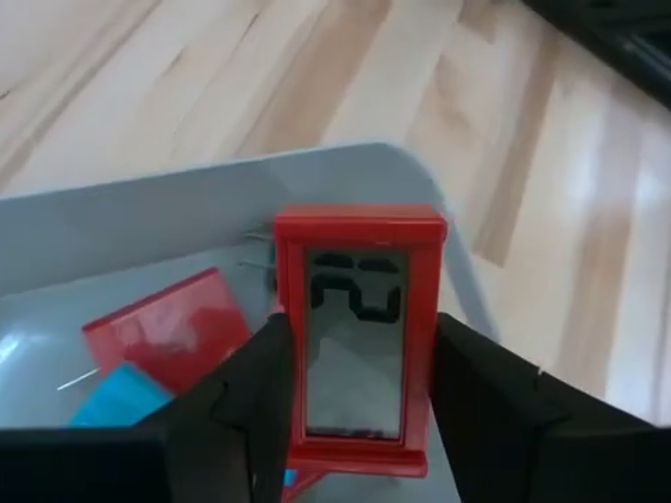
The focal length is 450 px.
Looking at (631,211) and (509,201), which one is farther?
(631,211)

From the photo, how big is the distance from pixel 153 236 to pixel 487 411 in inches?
5.69

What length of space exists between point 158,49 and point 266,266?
0.130 metres

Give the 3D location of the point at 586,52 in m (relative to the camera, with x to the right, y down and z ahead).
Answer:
(0.201, -0.160, 0.367)

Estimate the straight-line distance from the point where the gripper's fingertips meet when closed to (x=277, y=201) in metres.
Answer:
0.087

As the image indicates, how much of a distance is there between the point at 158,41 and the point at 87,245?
0.433 feet

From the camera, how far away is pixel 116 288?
0.633ft

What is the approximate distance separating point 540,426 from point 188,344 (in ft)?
0.460

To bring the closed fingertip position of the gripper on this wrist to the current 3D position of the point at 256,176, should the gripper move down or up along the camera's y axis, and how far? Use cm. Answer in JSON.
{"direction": "up", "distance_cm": 4.6}

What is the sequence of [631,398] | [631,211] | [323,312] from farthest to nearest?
[631,211]
[631,398]
[323,312]

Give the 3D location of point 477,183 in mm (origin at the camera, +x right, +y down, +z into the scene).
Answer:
(89, -43, 288)

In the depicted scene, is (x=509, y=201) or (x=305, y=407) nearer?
(x=305, y=407)

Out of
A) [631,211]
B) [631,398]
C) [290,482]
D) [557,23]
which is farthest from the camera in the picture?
[557,23]

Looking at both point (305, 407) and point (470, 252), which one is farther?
point (470, 252)

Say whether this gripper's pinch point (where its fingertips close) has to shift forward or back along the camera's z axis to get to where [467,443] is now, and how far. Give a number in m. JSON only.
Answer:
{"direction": "back", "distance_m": 0.029}

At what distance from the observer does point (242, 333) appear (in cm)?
18.0

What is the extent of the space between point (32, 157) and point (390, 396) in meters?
0.193

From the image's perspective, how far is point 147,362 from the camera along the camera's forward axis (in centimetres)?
16.4

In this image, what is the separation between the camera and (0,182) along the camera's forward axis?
0.628ft

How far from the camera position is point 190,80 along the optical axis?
23.7 cm

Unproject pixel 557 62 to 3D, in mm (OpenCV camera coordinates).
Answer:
(170, -145, 351)

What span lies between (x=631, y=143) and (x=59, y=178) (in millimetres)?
391

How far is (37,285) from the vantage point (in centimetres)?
18.0

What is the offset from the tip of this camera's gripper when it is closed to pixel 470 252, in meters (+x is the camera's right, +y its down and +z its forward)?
(0.073, -0.020, 0.161)

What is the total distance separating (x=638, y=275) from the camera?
317 mm

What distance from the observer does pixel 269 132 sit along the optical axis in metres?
0.245

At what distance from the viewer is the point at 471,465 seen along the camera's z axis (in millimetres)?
79
